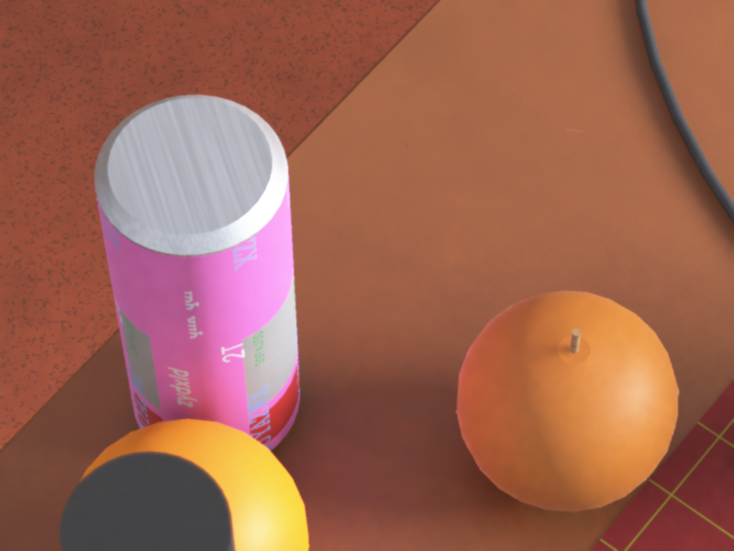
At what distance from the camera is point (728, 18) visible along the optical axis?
2.827 feet

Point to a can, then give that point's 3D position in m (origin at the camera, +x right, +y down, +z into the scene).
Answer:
(202, 264), at (-0.044, -0.003, 0.661)

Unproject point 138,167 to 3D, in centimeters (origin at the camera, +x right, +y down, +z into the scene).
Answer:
(-6.2, -2.9, 66.7)

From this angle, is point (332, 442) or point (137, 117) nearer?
point (137, 117)

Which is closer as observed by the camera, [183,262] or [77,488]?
[77,488]

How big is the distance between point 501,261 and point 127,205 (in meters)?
0.18

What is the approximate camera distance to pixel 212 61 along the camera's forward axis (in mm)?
2008

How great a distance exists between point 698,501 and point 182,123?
0.688ft

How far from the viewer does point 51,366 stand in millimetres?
1857

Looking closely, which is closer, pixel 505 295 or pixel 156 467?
pixel 156 467

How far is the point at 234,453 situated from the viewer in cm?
70.3

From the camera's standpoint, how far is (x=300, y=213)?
0.82 meters

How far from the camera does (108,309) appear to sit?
1883 millimetres

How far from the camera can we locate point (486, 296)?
2.631ft

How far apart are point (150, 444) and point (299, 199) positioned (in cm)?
14.5

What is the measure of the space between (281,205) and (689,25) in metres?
0.25

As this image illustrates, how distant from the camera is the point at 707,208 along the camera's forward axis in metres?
0.82

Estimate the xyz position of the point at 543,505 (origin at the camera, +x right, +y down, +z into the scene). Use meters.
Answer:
(0.053, 0.069, 0.735)
